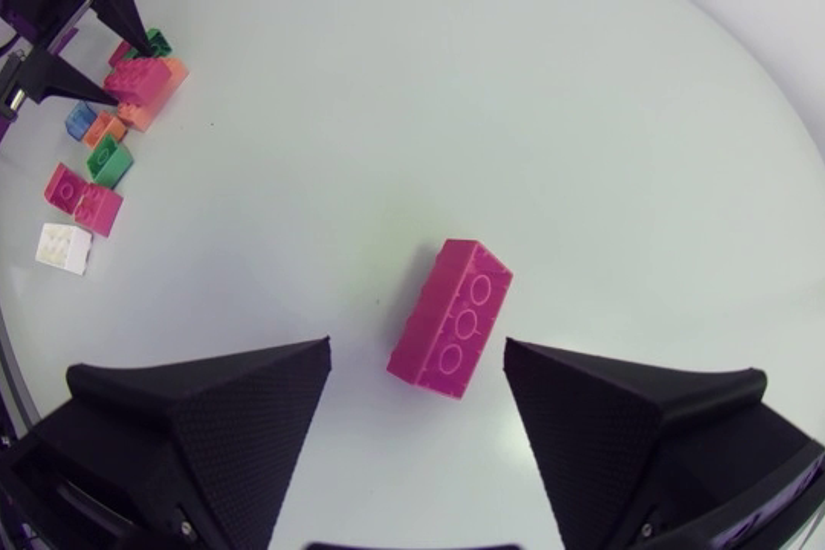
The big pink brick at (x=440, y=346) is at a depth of 14.1 cm.
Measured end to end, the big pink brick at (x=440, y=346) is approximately 6.4 cm.
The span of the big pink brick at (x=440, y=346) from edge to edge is 3.4 cm.
